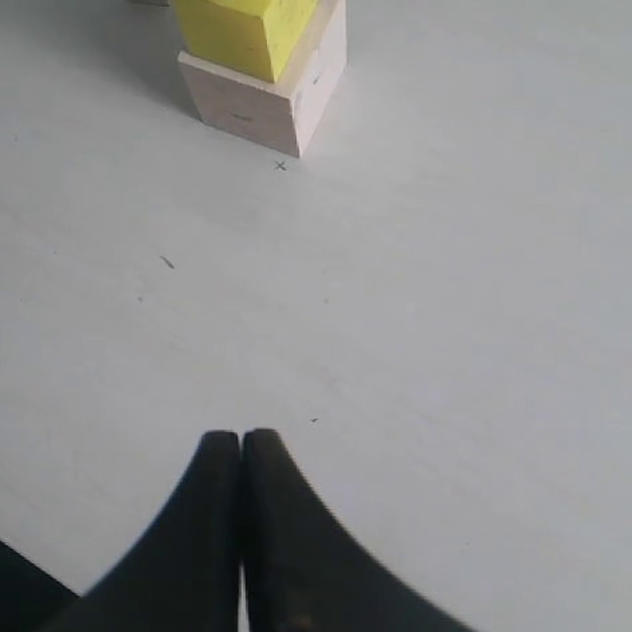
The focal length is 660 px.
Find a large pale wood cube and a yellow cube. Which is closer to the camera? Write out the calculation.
Large pale wood cube: at (278, 114), depth ≈ 42.4 cm
Yellow cube: at (248, 36), depth ≈ 36.6 cm
Depths: 36.6 < 42.4
Answer: yellow cube
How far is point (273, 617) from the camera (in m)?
0.065
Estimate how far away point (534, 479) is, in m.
0.392
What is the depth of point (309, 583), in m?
0.070
